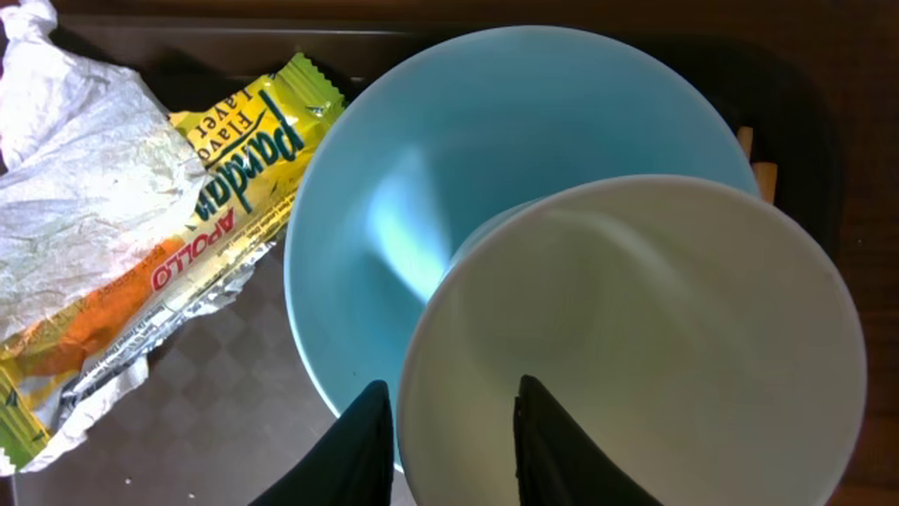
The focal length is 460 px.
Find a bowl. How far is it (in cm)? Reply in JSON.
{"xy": [528, 111], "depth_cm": 13.0}
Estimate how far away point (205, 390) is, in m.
0.167
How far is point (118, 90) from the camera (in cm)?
13.3
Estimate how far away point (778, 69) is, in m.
0.154
